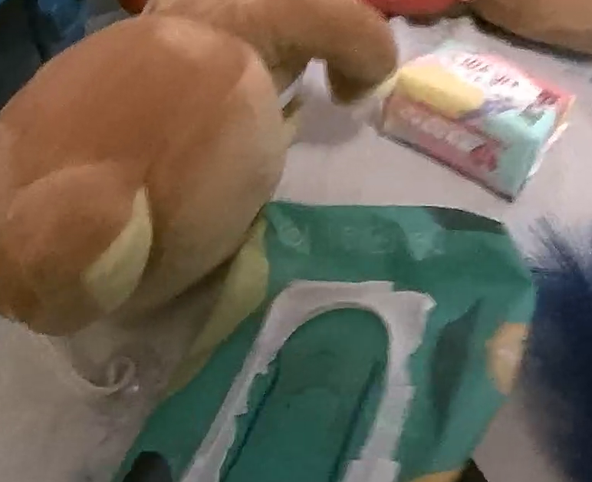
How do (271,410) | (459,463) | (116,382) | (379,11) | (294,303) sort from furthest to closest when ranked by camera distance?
1. (379,11)
2. (116,382)
3. (294,303)
4. (271,410)
5. (459,463)

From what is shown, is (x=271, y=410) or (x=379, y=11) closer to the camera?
(x=271, y=410)

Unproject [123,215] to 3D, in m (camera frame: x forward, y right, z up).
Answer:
(0.091, -0.034, 0.006)

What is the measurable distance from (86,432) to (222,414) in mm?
63

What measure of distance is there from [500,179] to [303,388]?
149 mm

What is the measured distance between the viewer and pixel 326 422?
10.6cm

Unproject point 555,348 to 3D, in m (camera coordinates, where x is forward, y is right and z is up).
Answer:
(0.153, 0.096, -0.036)

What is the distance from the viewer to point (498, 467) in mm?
130

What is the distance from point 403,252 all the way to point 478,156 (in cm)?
10.3

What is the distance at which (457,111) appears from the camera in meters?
0.201

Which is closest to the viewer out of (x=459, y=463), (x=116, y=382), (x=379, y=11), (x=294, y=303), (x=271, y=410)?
(x=459, y=463)

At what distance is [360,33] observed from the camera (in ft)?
0.479

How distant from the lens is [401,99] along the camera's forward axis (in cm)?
21.9

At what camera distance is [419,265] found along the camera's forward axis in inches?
5.04

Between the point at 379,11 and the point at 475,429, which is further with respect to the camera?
the point at 379,11

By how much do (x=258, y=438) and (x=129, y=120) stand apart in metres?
0.084

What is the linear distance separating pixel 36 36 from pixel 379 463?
0.695 feet

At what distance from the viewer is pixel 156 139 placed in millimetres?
108

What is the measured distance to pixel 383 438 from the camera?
3.88 inches

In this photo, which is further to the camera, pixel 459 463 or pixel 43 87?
pixel 43 87

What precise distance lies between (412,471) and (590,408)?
0.298ft

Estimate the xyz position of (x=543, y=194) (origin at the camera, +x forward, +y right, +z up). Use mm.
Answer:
(217, 124, 28)

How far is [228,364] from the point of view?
0.417ft
